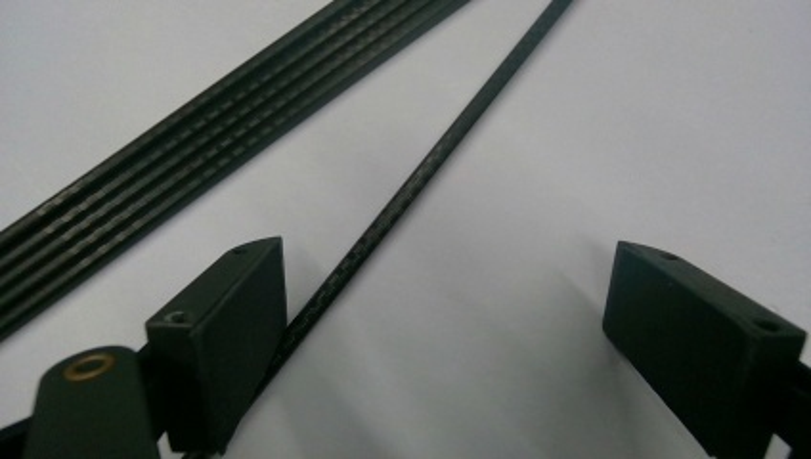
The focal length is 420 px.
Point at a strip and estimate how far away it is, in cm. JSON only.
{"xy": [69, 238], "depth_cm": 11.9}
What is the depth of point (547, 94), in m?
0.133
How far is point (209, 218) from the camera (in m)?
0.124
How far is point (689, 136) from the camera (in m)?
0.127
